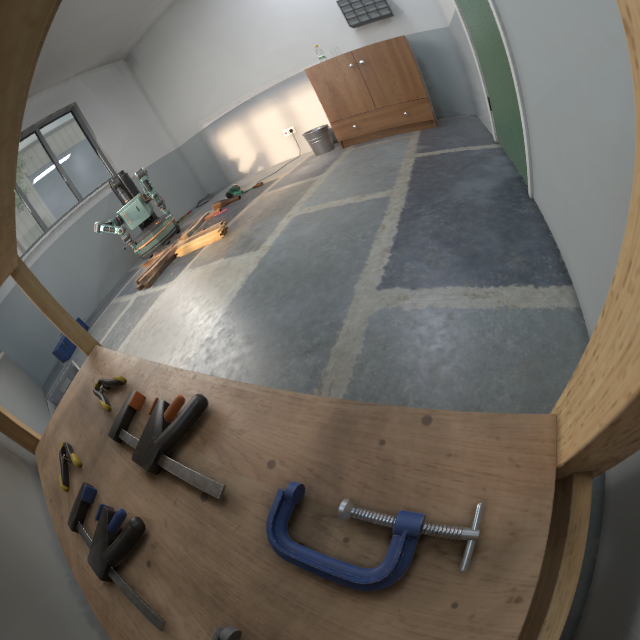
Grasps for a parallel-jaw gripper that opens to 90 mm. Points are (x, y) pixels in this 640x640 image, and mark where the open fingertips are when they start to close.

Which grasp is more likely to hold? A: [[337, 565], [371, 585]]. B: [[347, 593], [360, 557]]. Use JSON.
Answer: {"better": "B", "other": "too_narrow"}

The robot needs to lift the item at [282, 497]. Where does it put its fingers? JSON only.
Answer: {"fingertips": [[348, 597], [360, 553]]}

